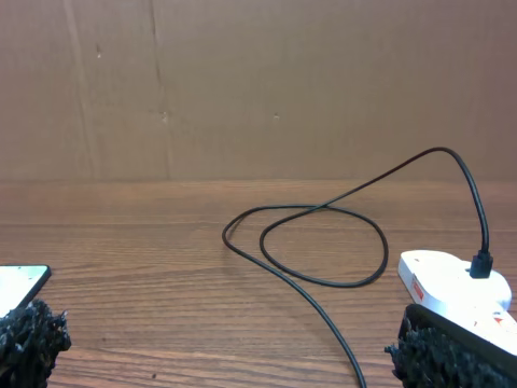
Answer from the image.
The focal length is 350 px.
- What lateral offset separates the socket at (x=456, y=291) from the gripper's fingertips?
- Right: 18.0 cm.
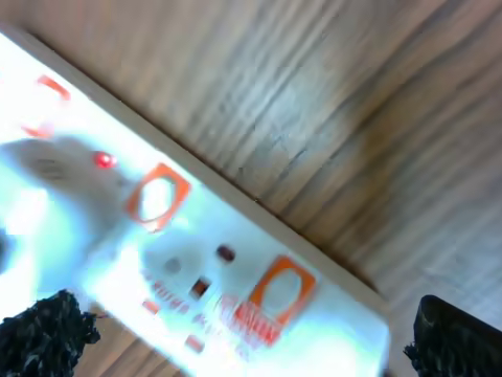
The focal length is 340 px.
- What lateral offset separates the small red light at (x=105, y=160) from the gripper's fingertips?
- Left: 5.2 cm.
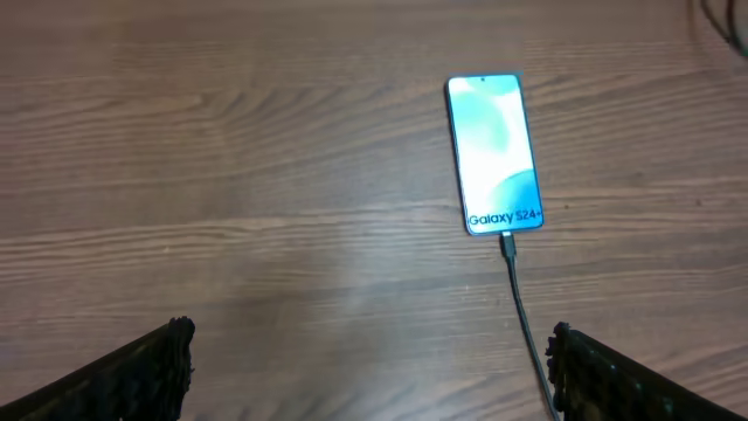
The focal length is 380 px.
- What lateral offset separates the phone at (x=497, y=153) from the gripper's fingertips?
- Right: 11.7 cm.
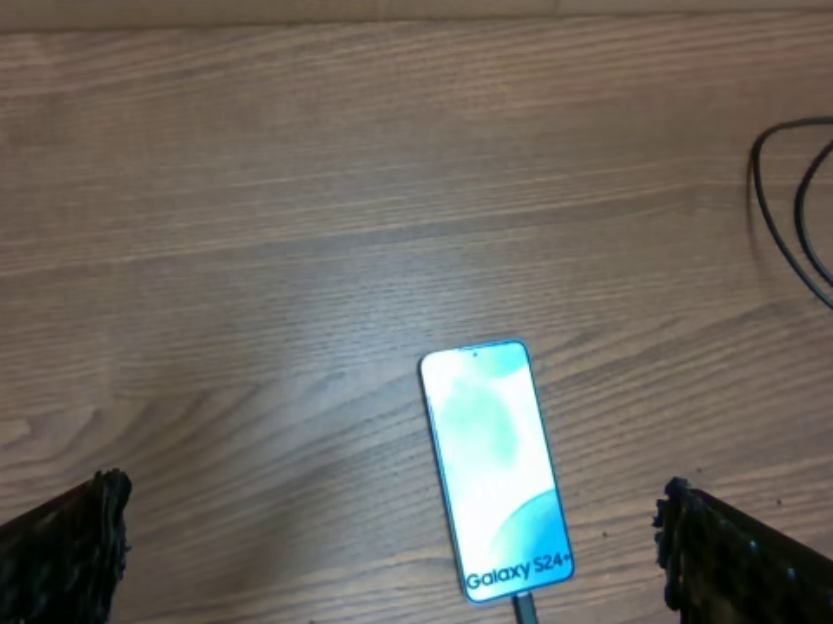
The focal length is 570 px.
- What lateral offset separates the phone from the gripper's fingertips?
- Right: 6.4 cm.
